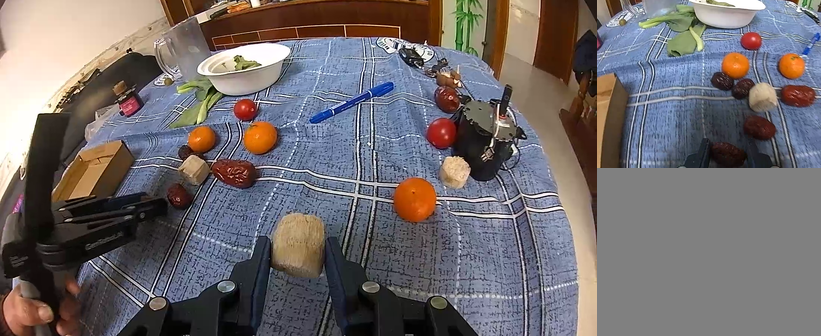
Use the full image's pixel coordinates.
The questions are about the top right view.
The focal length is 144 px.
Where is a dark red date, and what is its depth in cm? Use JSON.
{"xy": [728, 154], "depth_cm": 10.6}
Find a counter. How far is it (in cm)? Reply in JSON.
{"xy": [659, 115], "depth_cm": 14.4}
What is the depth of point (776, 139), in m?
0.136
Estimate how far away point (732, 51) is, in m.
0.205
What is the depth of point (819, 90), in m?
0.175
